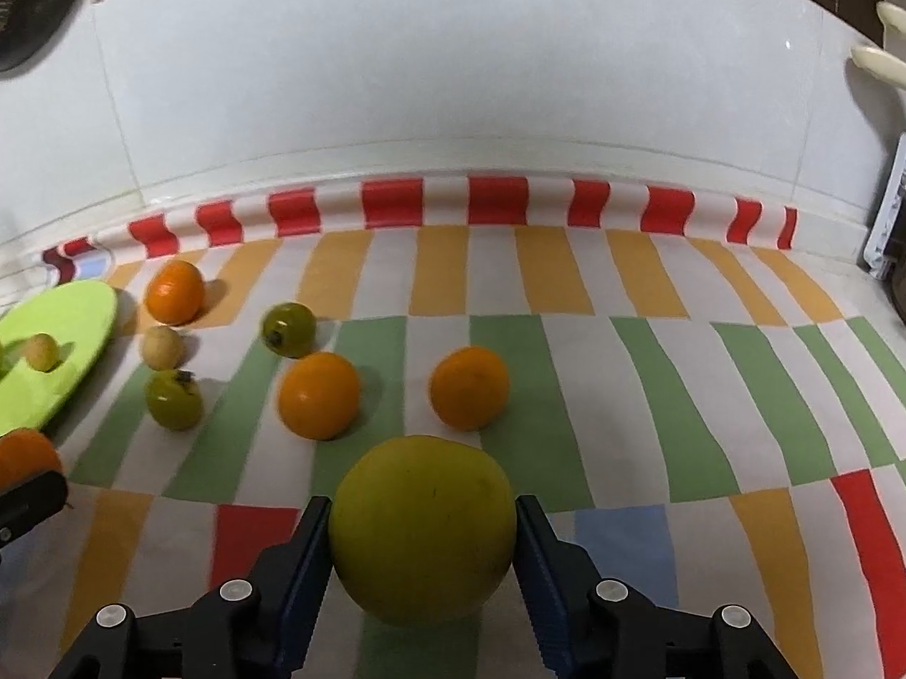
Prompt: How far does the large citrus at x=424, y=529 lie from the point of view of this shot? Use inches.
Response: It's about 3.5 in away.

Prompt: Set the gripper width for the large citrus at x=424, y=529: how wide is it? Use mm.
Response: It's about 43 mm across.

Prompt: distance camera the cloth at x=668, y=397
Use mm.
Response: Maybe 185 mm.

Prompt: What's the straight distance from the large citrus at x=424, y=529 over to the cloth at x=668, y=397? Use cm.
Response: About 15.1 cm apart.

